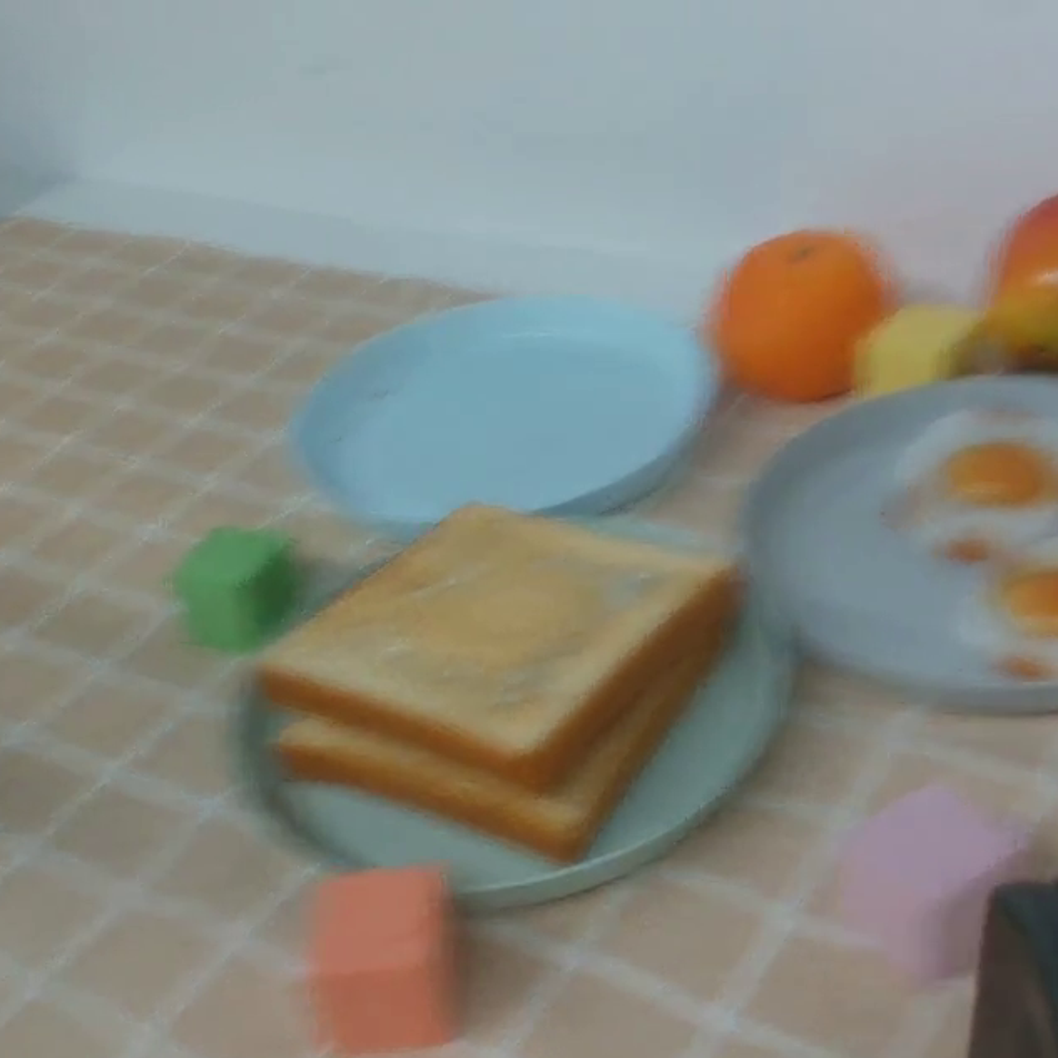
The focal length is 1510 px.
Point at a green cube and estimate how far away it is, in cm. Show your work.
Pixel: (233, 574)
Opposite edges: (236, 529), (236, 651)
Size in pixels = 651 - 529 = 122 px
Physical size ≈ 4.8 cm
Distance = focal length × physical size / size in pixels = 1510 × 4.8 / 122 = 59.4 cm
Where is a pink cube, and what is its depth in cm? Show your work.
Pixel: (931, 849)
Opposite edges: (884, 949), (969, 804)
Size in pixels = √((969 - 884)² + (949 - 804)²) = 168 px
Physical size ≈ 4.6 cm
Distance = focal length × physical size / size in pixels = 1510 × 4.6 / 168 = 41.3 cm
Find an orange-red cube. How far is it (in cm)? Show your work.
Pixel: (381, 908)
Opposite edges: (376, 869), (386, 1051)
Size in pixels = √((386 - 376)² + (1051 - 869)²) = 182 px
Physical size ≈ 5.0 cm
Distance = focal length × physical size / size in pixels = 1510 × 5.0 / 182 = 41.5 cm
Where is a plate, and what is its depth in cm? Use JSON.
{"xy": [864, 595], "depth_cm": 54.3}
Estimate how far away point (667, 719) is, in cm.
49.8
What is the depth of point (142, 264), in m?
0.895
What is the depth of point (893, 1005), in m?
0.411
